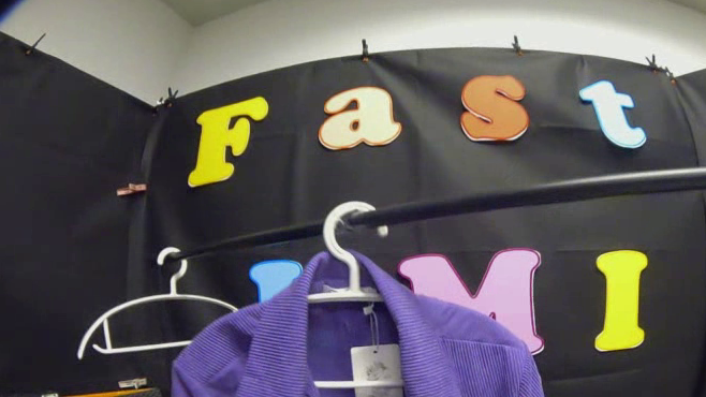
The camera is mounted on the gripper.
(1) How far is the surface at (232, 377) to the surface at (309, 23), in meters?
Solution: About 1.716 m, straight-line.
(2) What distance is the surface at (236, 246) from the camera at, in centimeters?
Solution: Somewhere near 38.2 cm.
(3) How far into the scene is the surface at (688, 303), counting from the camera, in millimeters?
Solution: It's 546 mm away.
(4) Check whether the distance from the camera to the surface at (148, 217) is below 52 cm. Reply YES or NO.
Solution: NO
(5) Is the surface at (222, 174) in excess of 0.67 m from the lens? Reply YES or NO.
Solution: YES
